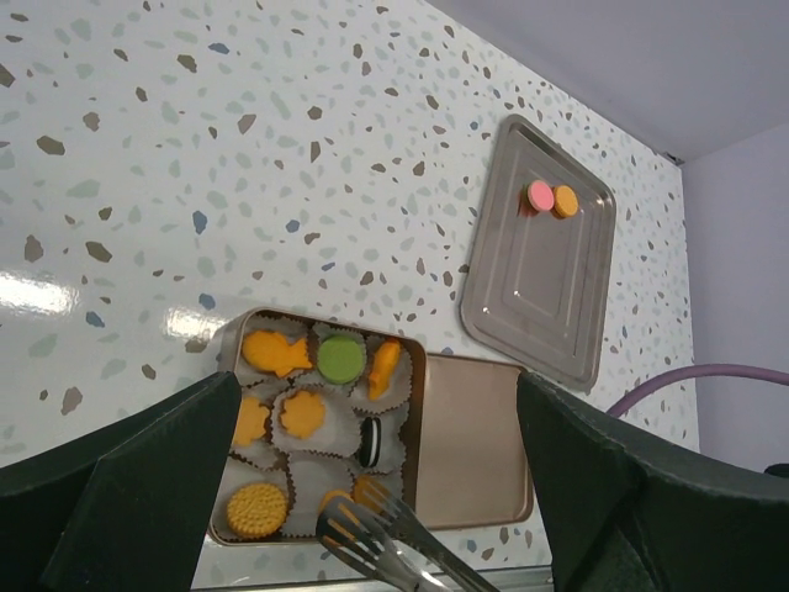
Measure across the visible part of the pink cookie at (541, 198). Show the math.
True size ≈ 4.4 cm
Edge pixels: (535, 180), (545, 209)
Size in the image = √((545 - 535)² + (209 - 180)²) = 31 px
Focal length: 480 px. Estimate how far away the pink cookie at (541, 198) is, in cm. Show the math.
Depth = focal length · true size / size in the image = 480 · 4.4 / 31 = 68.1 cm
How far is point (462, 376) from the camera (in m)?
0.563
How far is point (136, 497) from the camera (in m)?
0.089
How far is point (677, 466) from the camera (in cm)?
7.5
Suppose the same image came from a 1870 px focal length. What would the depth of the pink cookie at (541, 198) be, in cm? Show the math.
Depth = focal length · true size / size in the image = 1870 · 4.4 / 31 = 265.4 cm
